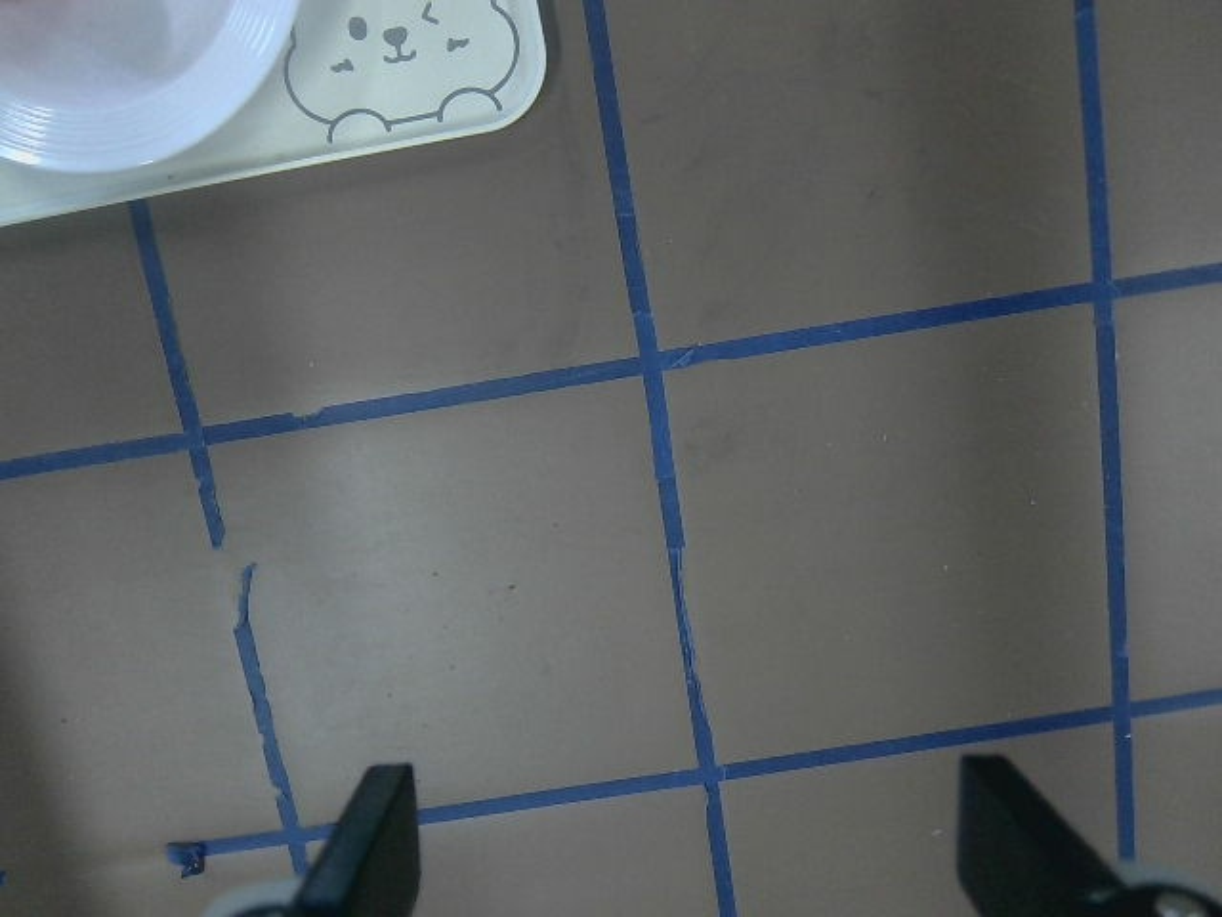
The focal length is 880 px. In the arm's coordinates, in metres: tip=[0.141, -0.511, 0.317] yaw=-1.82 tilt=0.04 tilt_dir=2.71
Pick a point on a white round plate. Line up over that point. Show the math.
White round plate: pixel (111, 85)
Where the gripper would land: (643, 487)
Error right in the picture: about -0.259 m
Error up in the picture: about 0.207 m
Picture right, in the arm's axes = (cos(yaw), sin(yaw)) = (cos(-1.82), sin(-1.82)) = (-0.247, -0.969)
Picture up, in the arm's axes = (-sin(yaw), cos(yaw)) = (0.969, -0.247)
Move = error right * picture right + error up * picture up = -0.259 * (-0.247, -0.969) + 0.207 * (0.969, -0.247) = (0.265, 0.200) m
New position = tip + move = (0.141, -0.511) + (0.265, 0.200) = (0.406, -0.311) m
Length of the move = sqrt(0.265^2 + 0.200^2) = 0.332 m
Lined up before the move (within 0.02 m)? 0.332 >= 0.02, so no
